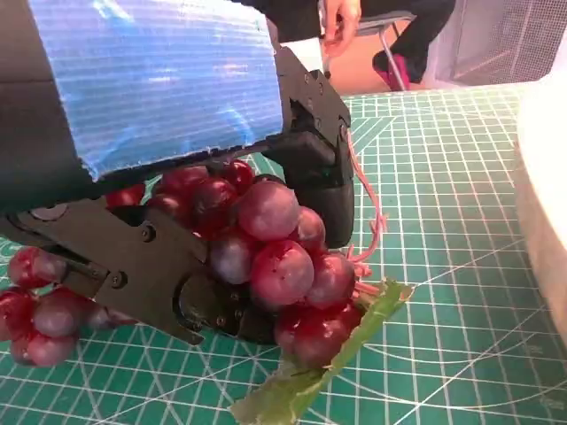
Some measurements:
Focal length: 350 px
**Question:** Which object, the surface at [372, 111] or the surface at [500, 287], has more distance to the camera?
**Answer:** The surface at [372, 111]

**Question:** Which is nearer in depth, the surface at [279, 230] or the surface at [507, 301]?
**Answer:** The surface at [279, 230]

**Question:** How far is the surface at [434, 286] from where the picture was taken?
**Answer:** 14.3 centimeters

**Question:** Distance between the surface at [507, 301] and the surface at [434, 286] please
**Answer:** 2.6 centimeters

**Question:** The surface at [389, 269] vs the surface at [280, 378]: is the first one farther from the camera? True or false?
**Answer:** True

